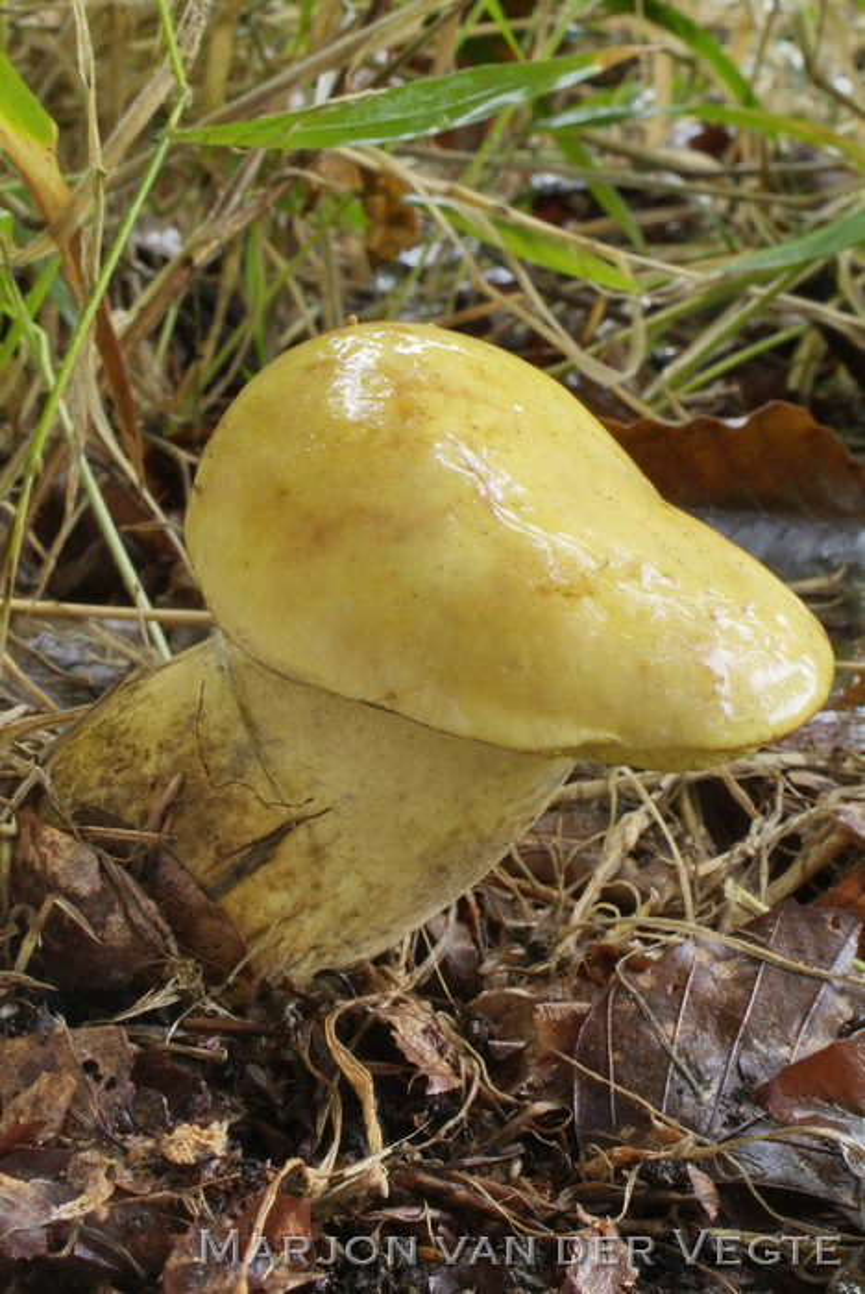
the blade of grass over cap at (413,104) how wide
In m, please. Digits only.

0.009

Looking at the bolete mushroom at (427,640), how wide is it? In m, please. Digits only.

0.082

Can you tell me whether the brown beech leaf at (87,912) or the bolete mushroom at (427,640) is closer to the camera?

bolete mushroom

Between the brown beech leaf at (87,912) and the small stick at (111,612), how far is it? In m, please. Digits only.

0.083

